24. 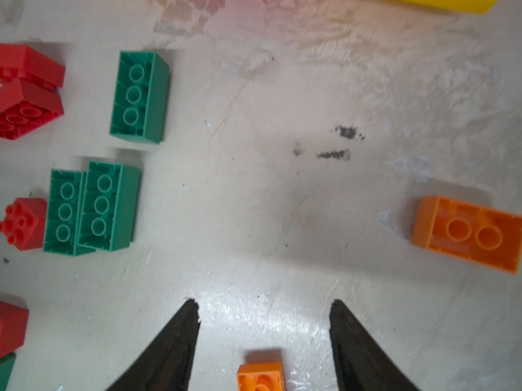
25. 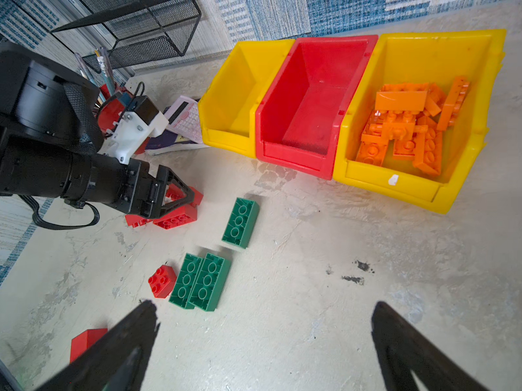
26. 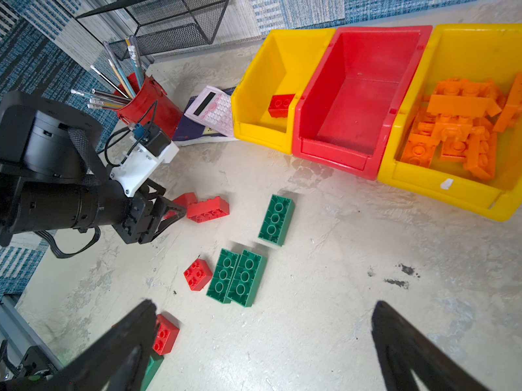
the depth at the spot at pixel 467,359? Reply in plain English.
Close to 206 mm.
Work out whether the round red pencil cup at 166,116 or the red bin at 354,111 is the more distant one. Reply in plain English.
I think the round red pencil cup.
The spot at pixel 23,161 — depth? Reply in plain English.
I'd say 197 mm.
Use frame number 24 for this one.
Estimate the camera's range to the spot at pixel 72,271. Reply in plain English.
I'd say 203 mm.
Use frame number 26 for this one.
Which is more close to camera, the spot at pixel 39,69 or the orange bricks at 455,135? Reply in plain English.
That would be the orange bricks at 455,135.
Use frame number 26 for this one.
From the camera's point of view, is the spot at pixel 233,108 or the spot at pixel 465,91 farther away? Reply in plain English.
Probably the spot at pixel 233,108.
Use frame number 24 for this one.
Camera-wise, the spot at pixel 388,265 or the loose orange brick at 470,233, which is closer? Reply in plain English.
Closer: the loose orange brick at 470,233
